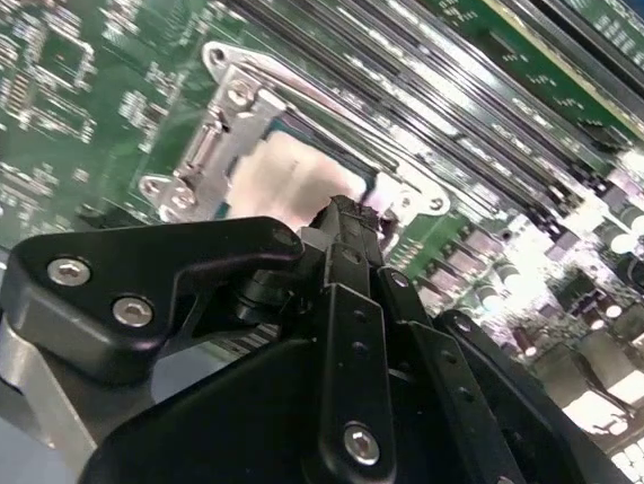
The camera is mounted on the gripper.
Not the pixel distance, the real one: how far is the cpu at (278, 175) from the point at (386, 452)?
about 11.4 centimeters
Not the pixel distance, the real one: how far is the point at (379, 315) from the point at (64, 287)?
about 6.0 centimeters
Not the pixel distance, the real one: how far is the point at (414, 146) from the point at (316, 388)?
about 11.1 centimeters
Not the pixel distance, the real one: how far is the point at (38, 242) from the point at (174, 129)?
about 9.9 centimeters
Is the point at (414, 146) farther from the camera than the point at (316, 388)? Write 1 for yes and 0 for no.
1
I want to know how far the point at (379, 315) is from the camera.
about 9.6 centimeters
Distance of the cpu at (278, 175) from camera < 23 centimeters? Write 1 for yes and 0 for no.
1
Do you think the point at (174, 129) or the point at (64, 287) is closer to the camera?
the point at (64, 287)
